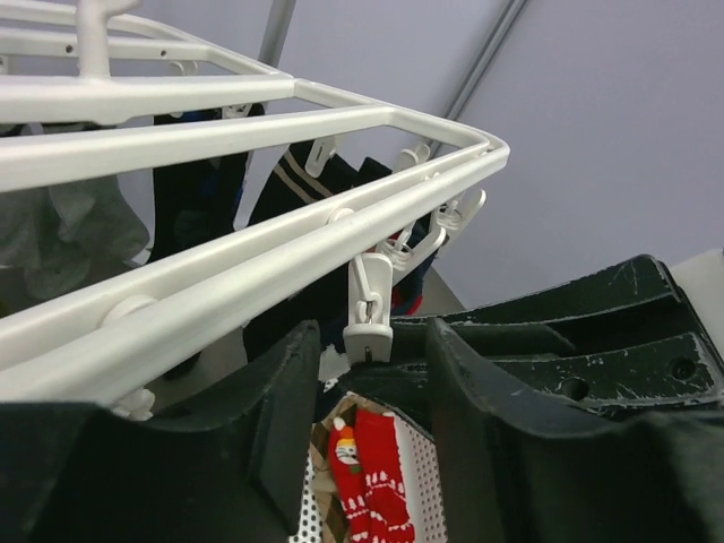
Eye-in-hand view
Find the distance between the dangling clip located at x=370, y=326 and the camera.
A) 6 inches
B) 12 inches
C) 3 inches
A
